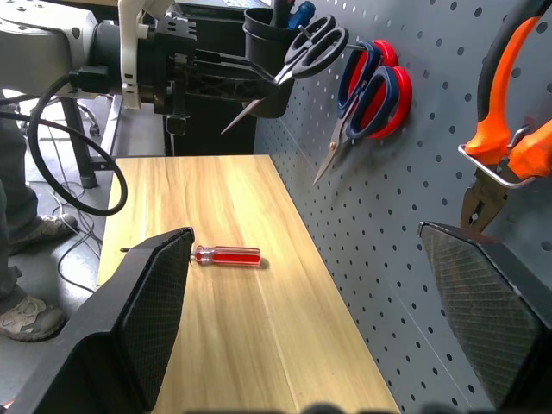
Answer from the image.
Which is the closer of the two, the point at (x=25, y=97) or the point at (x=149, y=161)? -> The point at (x=25, y=97) is the nearer one.
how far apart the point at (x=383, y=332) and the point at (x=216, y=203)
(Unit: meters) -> They're about 0.317 meters apart.
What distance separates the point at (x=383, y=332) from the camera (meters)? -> That's 0.341 meters.
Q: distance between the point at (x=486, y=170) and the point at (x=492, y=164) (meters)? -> Just about 0.008 meters.
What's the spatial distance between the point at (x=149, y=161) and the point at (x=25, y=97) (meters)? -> approx 0.386 meters
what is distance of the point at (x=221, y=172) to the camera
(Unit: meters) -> Estimated at 0.622 meters.
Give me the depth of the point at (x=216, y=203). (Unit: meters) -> About 0.547 meters.
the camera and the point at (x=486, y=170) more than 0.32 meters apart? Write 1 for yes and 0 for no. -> 0
